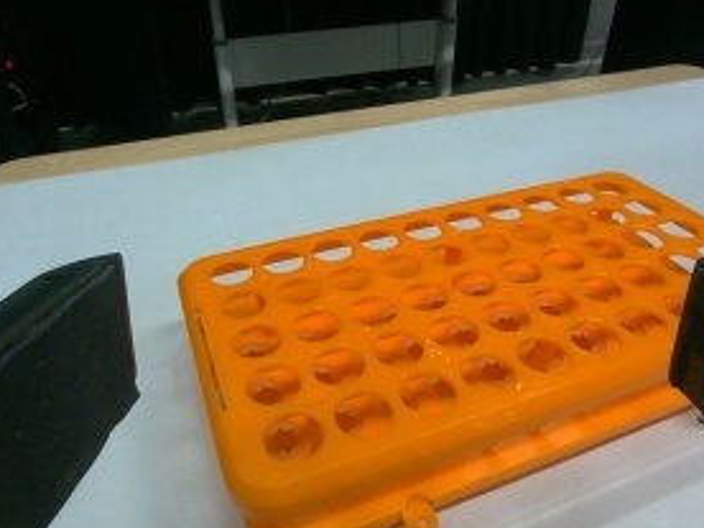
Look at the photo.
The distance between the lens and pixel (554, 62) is 2.53 metres.
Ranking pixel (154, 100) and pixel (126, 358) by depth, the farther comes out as pixel (154, 100).
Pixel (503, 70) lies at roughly 2.46 metres from the camera.
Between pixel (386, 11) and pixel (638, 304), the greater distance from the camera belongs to pixel (386, 11).
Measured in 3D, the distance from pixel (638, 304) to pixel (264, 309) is 0.15 metres.
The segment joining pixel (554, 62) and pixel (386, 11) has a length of 0.93 metres.
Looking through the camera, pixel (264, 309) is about 0.22 metres away.
